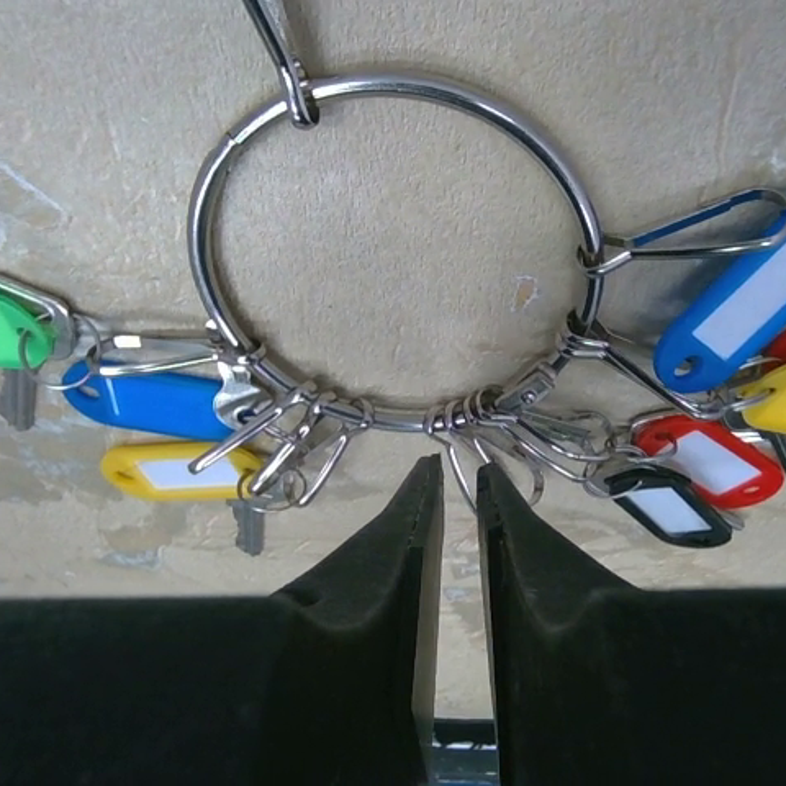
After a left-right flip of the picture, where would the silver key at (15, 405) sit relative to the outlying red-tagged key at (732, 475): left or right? right
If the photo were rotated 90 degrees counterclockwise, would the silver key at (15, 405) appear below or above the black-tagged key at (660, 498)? below
